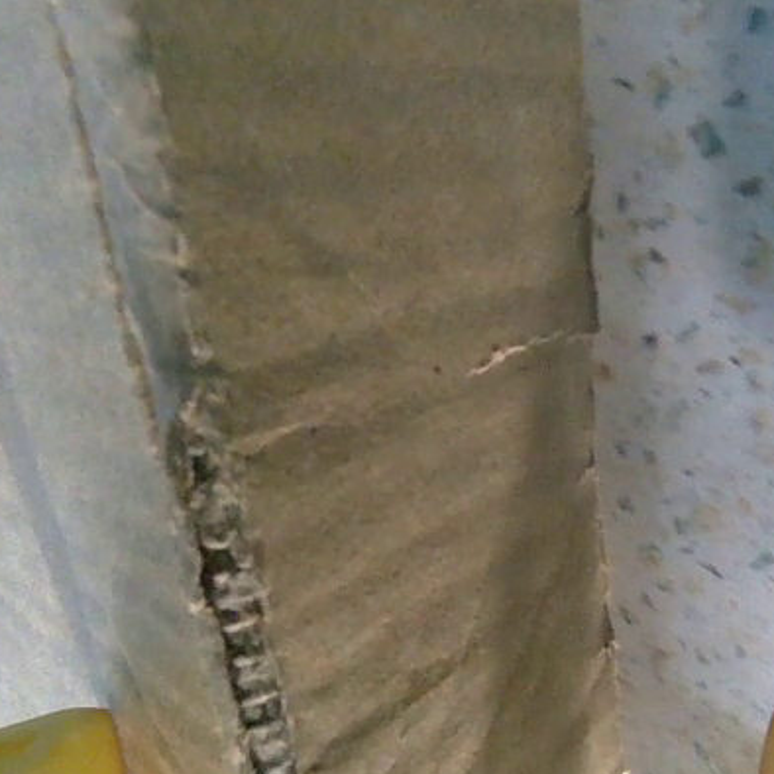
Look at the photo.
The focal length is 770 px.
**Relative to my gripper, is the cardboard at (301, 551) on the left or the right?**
left

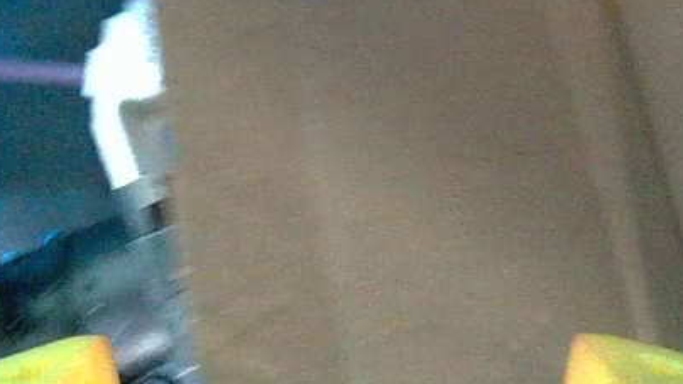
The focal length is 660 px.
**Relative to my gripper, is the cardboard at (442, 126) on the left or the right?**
right

